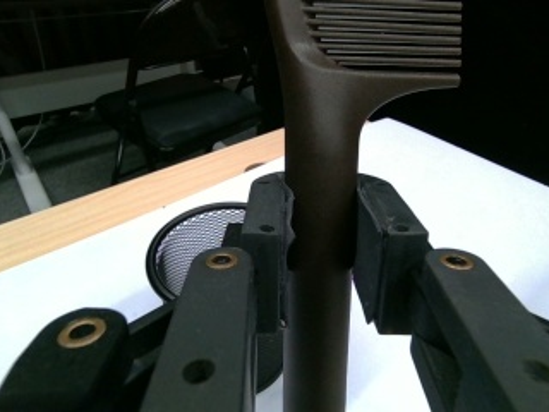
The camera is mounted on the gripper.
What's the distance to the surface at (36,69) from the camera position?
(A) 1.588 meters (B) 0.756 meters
(A) 1.588 meters
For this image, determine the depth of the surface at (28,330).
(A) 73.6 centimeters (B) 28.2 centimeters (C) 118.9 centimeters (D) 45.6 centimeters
(B) 28.2 centimeters
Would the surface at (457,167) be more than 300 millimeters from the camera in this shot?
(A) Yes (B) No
(A) Yes
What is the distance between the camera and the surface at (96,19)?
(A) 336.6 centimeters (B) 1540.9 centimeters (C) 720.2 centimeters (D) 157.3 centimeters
(D) 157.3 centimeters
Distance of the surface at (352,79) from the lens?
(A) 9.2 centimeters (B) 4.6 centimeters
(A) 9.2 centimeters
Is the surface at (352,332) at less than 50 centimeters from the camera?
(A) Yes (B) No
(A) Yes
